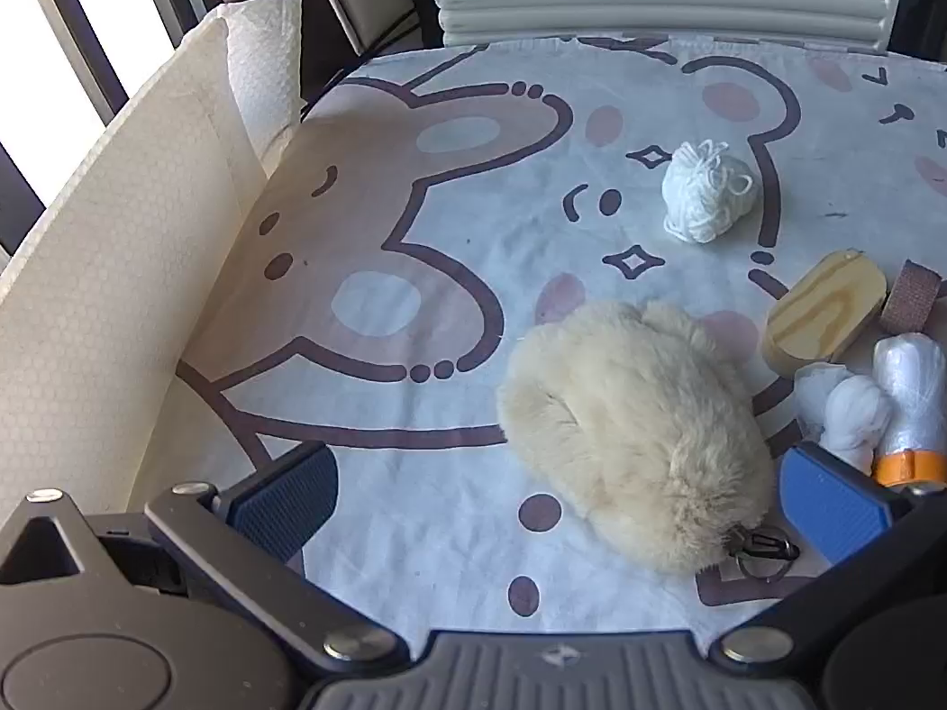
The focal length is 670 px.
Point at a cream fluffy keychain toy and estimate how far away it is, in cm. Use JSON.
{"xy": [633, 430], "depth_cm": 27.4}
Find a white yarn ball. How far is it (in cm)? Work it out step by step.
Pixel: (706, 193)
Endpoints: (664, 227), (737, 157)
Apparent span = √((737 − 664)² + (227 − 157)²) = 101 px
Actual span ≈ 6.5 cm
Distance from the camera = focal length × actual span / apparent span = 670 × 6.5 / 101 = 43.1 cm
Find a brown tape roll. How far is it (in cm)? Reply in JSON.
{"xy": [911, 295], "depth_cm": 34.0}
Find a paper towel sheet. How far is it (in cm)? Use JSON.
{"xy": [102, 264], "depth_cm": 32.8}
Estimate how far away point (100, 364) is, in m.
0.324
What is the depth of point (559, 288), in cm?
41.1
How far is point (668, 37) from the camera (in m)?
0.555
